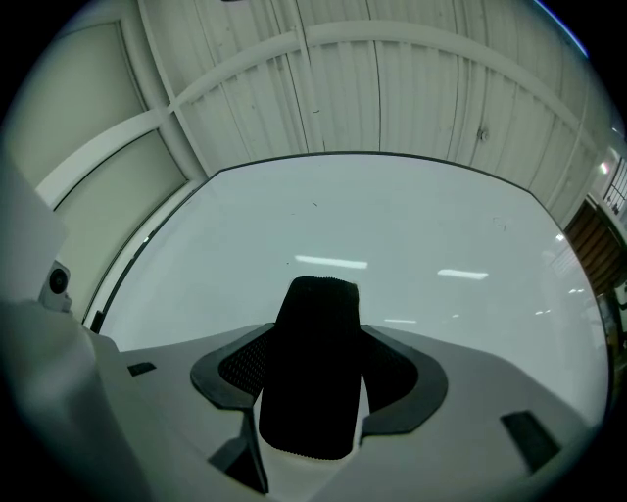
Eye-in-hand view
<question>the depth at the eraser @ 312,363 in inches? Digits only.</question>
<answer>3.2</answer>
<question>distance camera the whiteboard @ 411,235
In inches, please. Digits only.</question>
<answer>6.1</answer>
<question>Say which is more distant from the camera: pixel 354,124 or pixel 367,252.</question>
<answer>pixel 354,124</answer>
